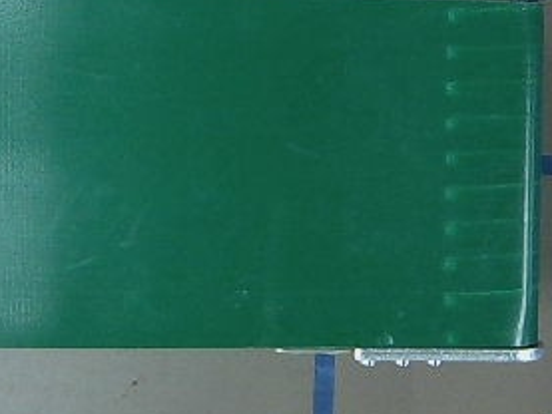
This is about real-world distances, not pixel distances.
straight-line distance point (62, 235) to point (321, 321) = 11 cm
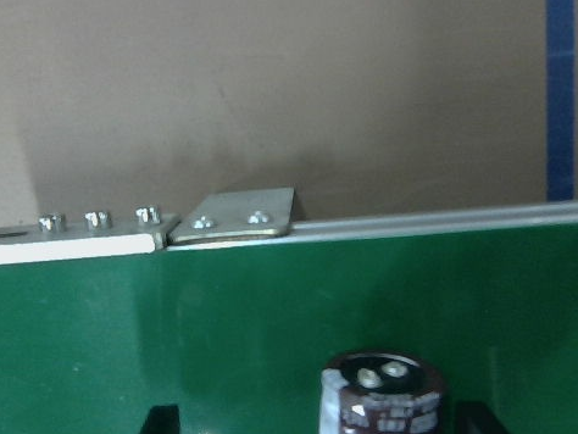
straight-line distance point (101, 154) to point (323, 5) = 10 cm
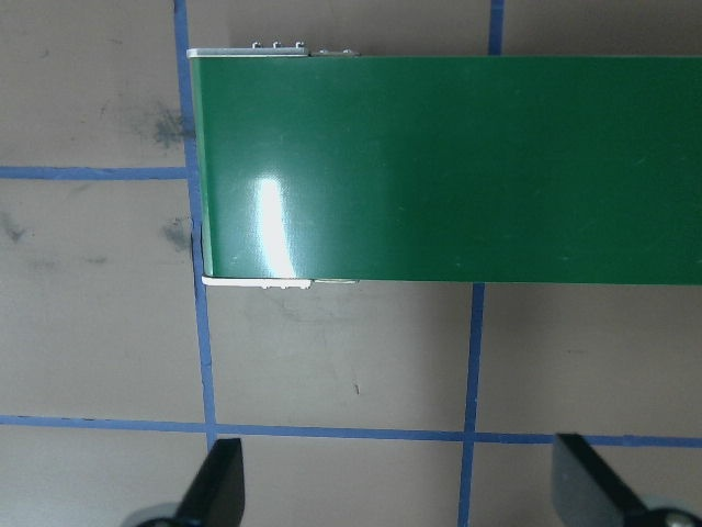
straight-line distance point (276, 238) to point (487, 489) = 32 cm
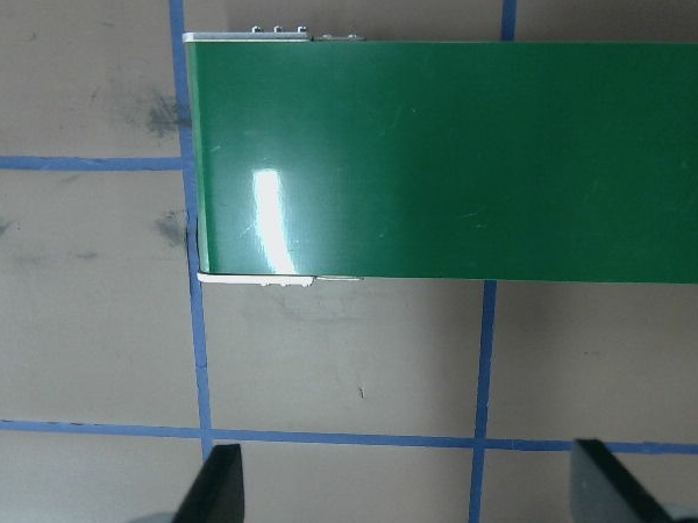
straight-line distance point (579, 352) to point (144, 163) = 38 cm
